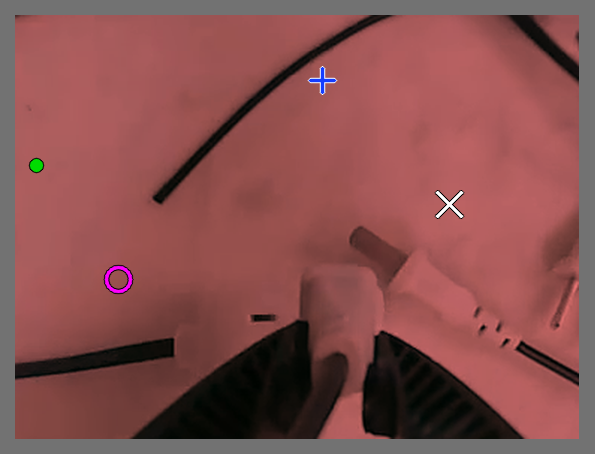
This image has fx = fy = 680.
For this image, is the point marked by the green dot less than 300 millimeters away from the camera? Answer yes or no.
Yes
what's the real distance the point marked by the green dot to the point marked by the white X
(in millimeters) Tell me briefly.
125 millimeters
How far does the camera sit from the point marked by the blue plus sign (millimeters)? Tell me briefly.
214 millimeters, roughly.
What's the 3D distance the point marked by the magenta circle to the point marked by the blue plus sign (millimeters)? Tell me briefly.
Close to 86 millimeters.
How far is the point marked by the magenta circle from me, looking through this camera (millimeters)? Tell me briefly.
I'd say 202 millimeters.
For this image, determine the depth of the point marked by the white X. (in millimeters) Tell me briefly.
Estimated at 200 millimeters.
